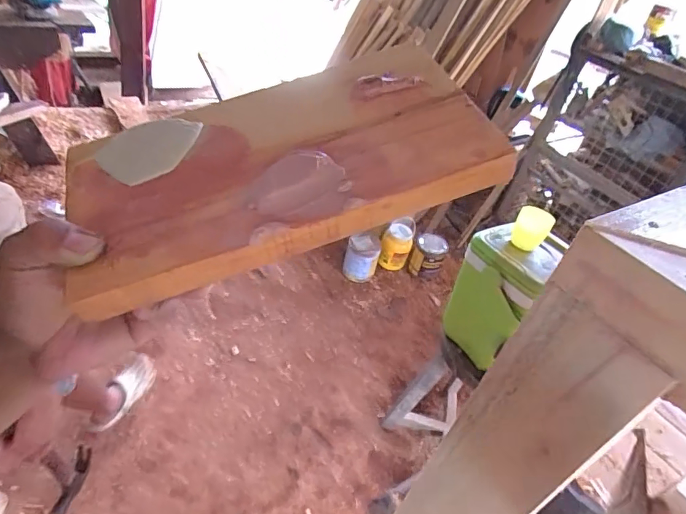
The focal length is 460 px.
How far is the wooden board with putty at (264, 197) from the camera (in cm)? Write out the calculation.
Endpoints: (67, 274), (505, 133)
Physical span: about 30.8 cm
Span in the image = sqrt((505 - 67)^2 + (274 - 133)^2) = 460 px
Distance = focal length * physical span / span in the image = 460 * 30.8 / 460 = 30.8 cm
